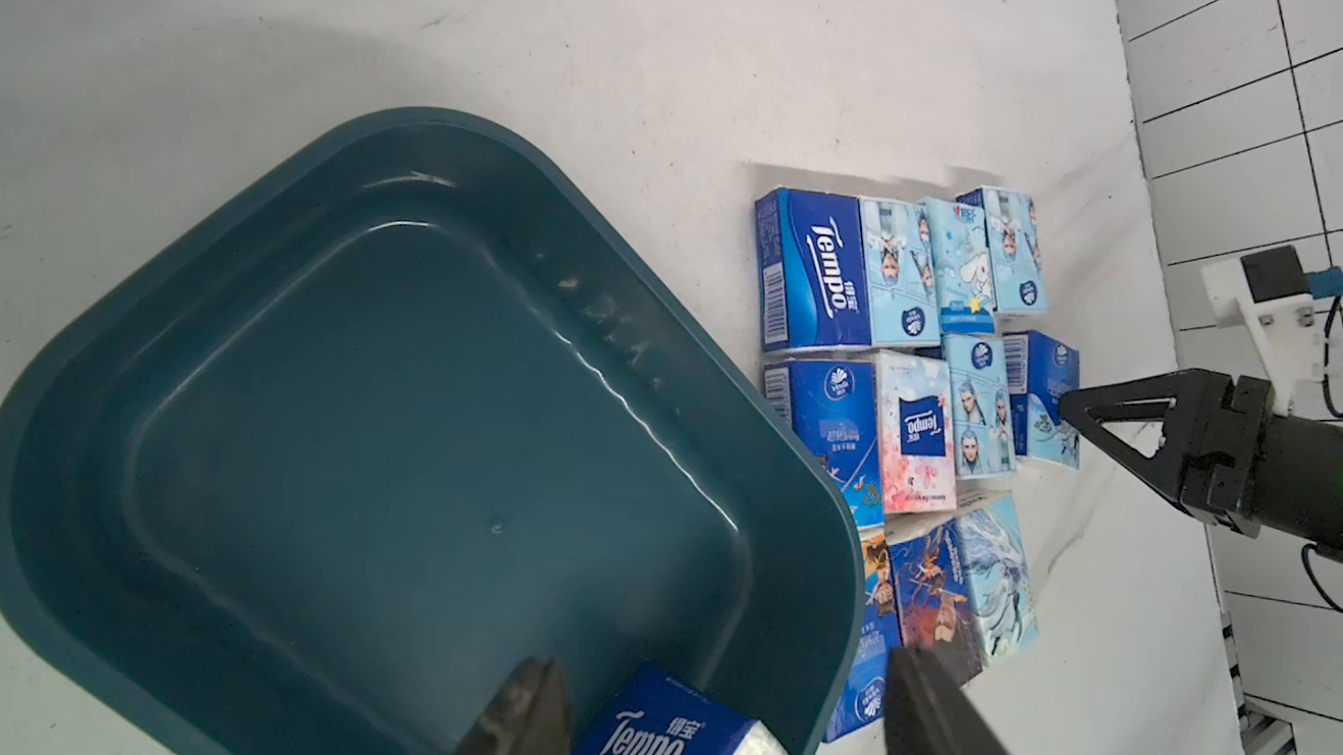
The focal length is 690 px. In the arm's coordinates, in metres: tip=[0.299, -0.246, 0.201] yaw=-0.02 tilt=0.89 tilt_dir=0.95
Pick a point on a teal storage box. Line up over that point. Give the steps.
Teal storage box: pixel (385, 419)
Going straight down, the gripper lands at: (416, 547)
Offset right in the image ≈ -0.013 m
Offset up in the image ≈ 0.041 m
Image right, in the arm's axes = (cos(yaw), sin(yaw)) = (cos(-0.02), sin(-0.02)) = (1.000, -0.020)
Image up, in the arm's axes = (-sin(yaw), cos(yaw)) = (0.020, 1.000)
Move = offset right * image right + offset up * image up = -0.013 * (1.000, -0.020) + 0.041 * (0.020, 1.000) = (-0.012, 0.041) m
New position = tip + move = (0.299, -0.246) + (-0.012, 0.041) = (0.287, -0.205) m
Length of the move = sqrt((-0.012)^2 + 0.041^2) = 0.043 m
Lined up to begin with (within 0.02 m)? 0.043 >= 0.02, so no
